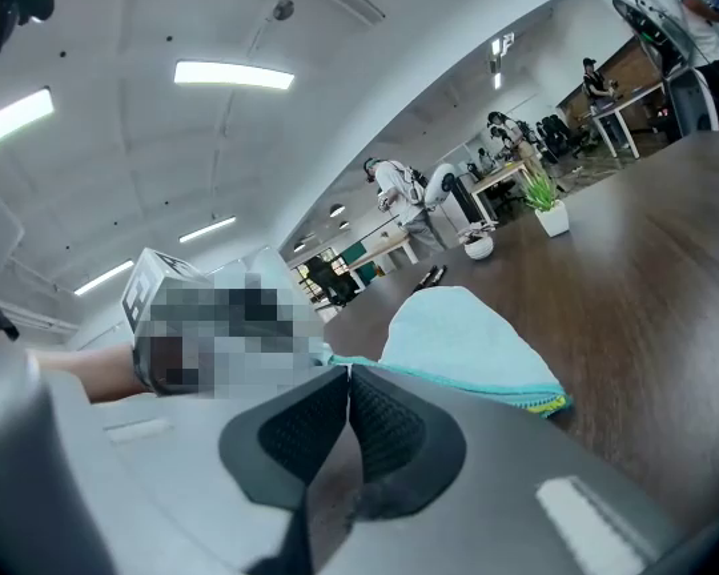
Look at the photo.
Using depth, how far is the spot at (265, 159) from the spot at (294, 196) in meters? -> 1.02
Ranking the spot at (346, 225) and the spot at (294, 196) by distance from the camera, which comes out farther? -> spot at (346, 225)
In this picture, how far from the camera is the spot at (389, 129) in meters? -> 2.32
Which is more close to camera, the spot at (265, 159) or the spot at (208, 131)? -> spot at (208, 131)
What is the Euclidean distance between the spot at (262, 204) and the spot at (346, 225) in meters? -> 2.30
